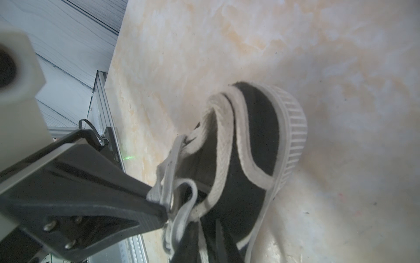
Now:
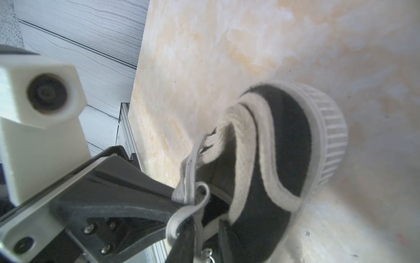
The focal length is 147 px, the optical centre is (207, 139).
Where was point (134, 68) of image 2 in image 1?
[116, 33]
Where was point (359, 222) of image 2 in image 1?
[313, 186]
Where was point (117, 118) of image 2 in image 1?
[91, 88]
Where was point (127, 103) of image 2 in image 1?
[104, 72]
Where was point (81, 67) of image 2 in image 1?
[49, 19]
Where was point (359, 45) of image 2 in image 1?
[334, 36]
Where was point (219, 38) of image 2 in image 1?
[214, 12]
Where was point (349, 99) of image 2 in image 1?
[320, 83]
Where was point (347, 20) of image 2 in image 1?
[328, 12]
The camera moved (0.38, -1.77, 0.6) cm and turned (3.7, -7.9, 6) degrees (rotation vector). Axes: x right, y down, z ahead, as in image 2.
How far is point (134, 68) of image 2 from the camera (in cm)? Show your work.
Match in image 1: (116, 33)
Lens distortion: small, but non-square pixels can throw off triangulation
Depth ≈ 46.5 cm
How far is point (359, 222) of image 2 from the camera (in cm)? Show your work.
Match in image 1: (313, 186)
Lens distortion: small, but non-square pixels can throw off triangulation
Depth ≈ 9.2 cm
